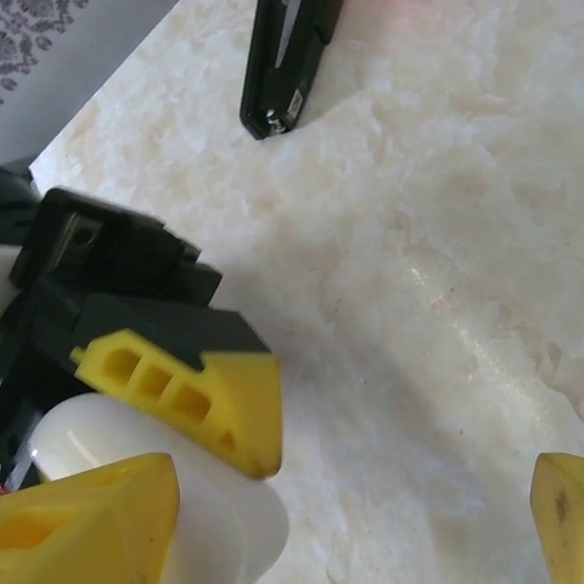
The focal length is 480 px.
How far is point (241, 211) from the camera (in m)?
0.394
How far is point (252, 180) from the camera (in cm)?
39.7
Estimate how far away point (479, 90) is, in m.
0.332
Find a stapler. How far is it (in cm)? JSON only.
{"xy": [293, 29], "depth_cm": 37.9}
